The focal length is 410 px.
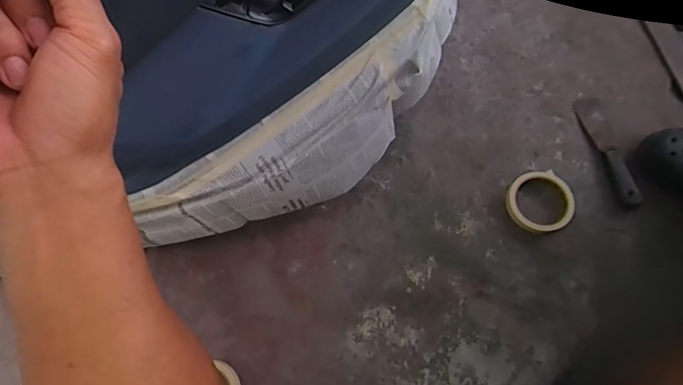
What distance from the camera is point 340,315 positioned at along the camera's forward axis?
2.038 ft

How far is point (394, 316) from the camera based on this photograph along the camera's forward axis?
0.617 meters

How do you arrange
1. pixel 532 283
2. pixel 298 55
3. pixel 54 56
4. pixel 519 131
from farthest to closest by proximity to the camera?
pixel 519 131, pixel 532 283, pixel 298 55, pixel 54 56

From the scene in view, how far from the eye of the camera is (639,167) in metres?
0.658

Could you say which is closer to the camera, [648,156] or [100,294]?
[100,294]

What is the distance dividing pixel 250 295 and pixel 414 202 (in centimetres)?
29.3

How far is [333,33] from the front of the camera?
49.4 centimetres

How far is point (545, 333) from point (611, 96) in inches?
16.41

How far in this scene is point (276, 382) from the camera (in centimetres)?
60.1

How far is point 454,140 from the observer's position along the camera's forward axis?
27.46 inches

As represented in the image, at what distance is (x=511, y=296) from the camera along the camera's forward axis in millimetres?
617

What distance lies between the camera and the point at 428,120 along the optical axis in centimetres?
71.2

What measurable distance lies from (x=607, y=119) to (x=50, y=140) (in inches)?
30.54

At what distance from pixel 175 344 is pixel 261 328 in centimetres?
38.8

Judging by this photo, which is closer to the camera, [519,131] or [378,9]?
[378,9]

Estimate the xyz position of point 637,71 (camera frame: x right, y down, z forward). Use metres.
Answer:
(0.507, -0.207, 0.710)

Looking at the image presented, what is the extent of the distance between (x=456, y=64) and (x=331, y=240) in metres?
0.384

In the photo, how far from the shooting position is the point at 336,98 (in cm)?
52.1

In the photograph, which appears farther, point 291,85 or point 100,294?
point 291,85

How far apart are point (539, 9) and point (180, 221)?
73.3 cm

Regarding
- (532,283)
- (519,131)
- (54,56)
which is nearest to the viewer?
(54,56)

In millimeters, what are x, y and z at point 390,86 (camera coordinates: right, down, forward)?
(67, -143, 559)

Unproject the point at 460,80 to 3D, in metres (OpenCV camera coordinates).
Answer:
(0.211, -0.198, 0.731)
